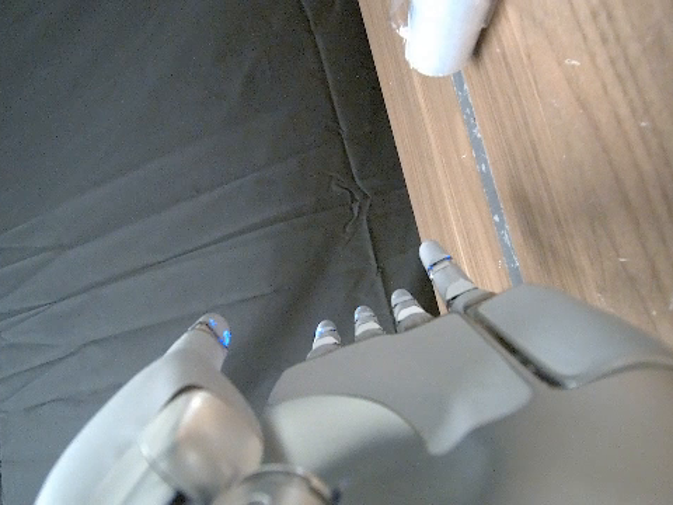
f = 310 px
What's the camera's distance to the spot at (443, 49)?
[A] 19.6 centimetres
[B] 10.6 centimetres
A
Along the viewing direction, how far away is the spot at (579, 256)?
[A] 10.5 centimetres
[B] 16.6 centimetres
B
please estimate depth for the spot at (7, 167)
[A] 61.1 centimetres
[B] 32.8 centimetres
A
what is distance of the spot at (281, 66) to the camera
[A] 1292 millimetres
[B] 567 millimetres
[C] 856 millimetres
B
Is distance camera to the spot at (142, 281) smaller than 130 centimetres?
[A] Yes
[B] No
A
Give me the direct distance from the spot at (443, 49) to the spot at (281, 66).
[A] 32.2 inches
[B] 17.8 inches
B
